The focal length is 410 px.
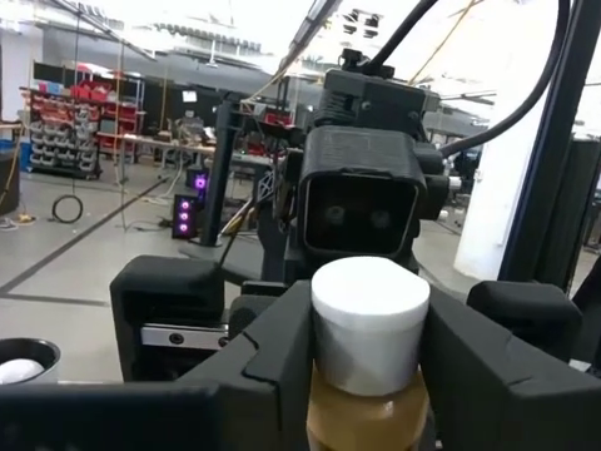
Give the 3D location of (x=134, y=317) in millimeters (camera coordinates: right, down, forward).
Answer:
(-64, 36, 160)

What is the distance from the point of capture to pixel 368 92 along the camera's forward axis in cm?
20.5

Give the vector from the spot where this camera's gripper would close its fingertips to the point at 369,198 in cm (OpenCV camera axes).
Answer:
(1.0, -3.1, 4.9)

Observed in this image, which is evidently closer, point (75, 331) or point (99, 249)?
point (75, 331)

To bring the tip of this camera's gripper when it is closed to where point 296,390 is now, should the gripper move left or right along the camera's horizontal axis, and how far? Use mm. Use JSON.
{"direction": "left", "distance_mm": 18}

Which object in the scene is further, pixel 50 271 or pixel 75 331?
pixel 50 271

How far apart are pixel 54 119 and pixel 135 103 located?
37.21 inches

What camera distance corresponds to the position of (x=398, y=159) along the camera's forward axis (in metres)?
0.157

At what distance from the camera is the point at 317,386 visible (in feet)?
0.305

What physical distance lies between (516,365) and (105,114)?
5.776 metres

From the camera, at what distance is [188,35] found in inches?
192.32

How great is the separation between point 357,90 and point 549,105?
1.469 feet

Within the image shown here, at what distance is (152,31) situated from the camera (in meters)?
4.851

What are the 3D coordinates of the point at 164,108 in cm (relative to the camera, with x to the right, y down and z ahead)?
(-165.4, -143.7, 509.2)

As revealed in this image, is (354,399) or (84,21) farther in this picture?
(84,21)

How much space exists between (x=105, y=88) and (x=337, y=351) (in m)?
5.713

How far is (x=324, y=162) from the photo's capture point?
0.155 m

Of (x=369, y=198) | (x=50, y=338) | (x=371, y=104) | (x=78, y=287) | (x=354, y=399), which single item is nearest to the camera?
(x=354, y=399)

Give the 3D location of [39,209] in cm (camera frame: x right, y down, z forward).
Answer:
(-256.4, -15.4, 414.5)

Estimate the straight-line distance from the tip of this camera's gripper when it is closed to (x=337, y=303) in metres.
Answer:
0.026

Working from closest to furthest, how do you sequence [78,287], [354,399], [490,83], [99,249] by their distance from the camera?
[354,399], [78,287], [99,249], [490,83]

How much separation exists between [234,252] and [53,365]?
2.219ft

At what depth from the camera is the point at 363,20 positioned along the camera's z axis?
463.4 centimetres

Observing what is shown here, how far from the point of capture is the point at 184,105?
5.155m

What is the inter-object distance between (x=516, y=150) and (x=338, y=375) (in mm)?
3985

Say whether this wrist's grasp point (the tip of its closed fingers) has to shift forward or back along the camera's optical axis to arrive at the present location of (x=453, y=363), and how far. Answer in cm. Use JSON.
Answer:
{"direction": "back", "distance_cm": 3.3}

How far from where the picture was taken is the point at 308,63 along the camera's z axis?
15.966ft
